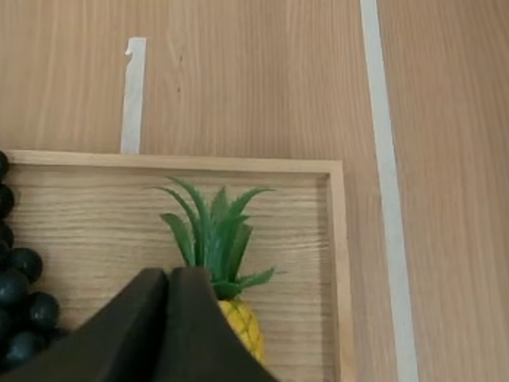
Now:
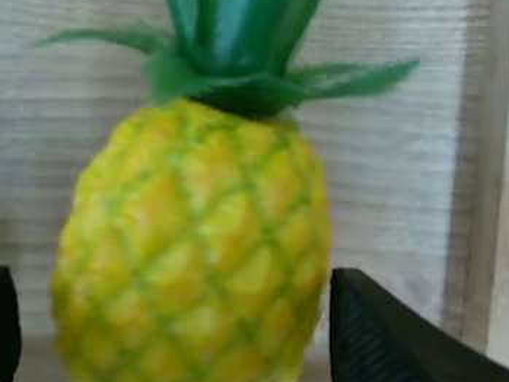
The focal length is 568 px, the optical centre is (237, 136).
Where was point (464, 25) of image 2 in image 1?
[318, 249]
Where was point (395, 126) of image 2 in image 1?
[290, 300]
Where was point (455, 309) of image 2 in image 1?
out of view
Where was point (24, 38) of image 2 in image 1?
[110, 268]
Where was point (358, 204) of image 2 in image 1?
[275, 341]
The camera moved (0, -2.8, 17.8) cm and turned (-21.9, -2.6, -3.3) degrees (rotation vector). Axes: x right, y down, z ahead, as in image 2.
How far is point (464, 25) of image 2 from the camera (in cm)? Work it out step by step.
Same point in image 1: (318, 249)
Lens distortion: small
With the camera's turn undone = (318, 249) rotated by (21.9, 2.6, 3.3) degrees = (344, 35)
Disparity in x = 344 − 464 = -120 px
Pixels from centre = 344 − 237 = 107 px
Depth = (focal length × move right − pixels from centre × move ahead) ÷ disparity = (568 × 0 − 107 × 17.8) ÷ (-120) = (0 − 1904.6) ÷ (-120) = -1904.6 ÷ (-120) = 15.9 cm
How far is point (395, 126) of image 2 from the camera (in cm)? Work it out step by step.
Same point in image 1: (290, 300)
Lens distortion: small
With the camera's turn undone = (290, 300) rotated by (21.9, 2.6, 3.3) degrees = (311, 82)
Disparity in x = 311 − 395 = -84 px
Pixels from centre = 311 − 237 = 74 px
Depth = (focal length × move right − pixels from centre × move ahead) ÷ disparity = (568 × 0 − 74 × 17.8) ÷ (-84) = (0 − 1317.2) ÷ (-84) = -1317.2 ÷ (-84) = 15.7 cm
